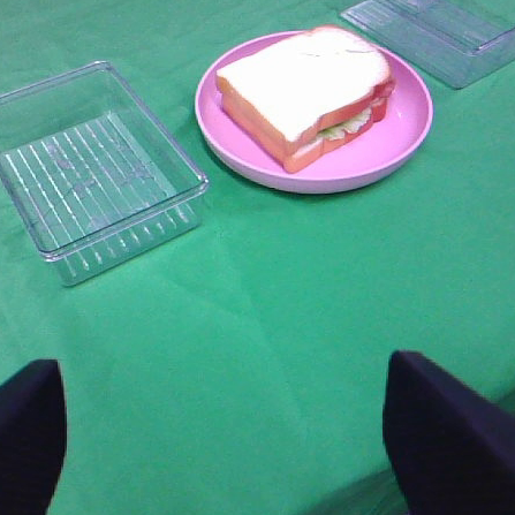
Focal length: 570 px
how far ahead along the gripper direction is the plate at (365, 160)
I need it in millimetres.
Roughly 387 mm ahead of the tips.

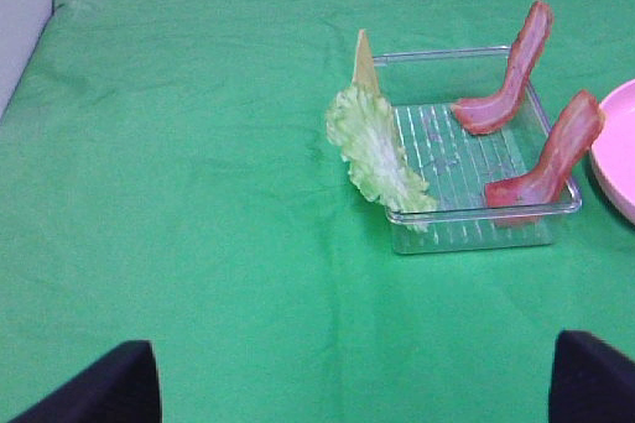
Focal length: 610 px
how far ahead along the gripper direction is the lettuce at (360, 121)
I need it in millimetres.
Roughly 332 mm ahead of the tips.

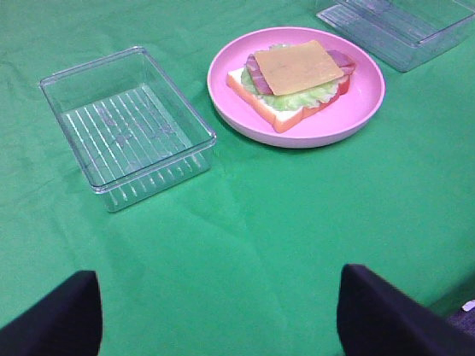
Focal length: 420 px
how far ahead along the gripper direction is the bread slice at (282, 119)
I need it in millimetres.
Roughly 371 mm ahead of the tips.

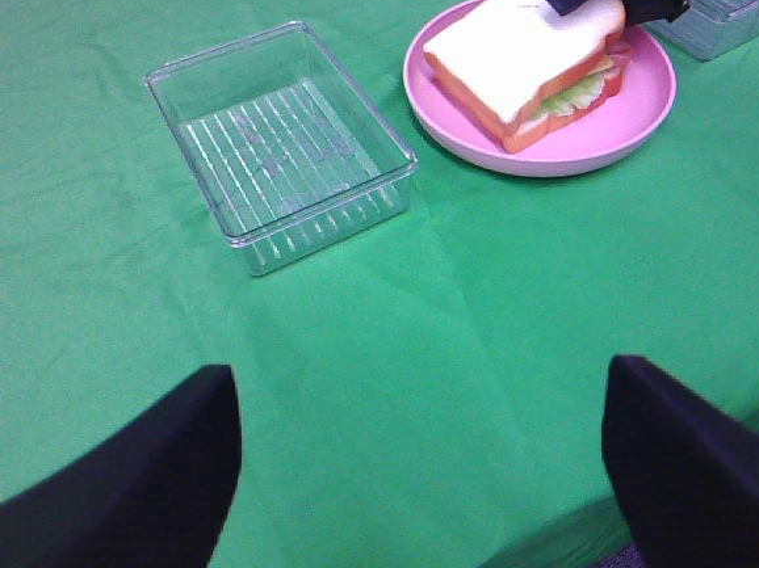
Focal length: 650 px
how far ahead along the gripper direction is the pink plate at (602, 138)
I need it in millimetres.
Roughly 386 mm ahead of the tips.

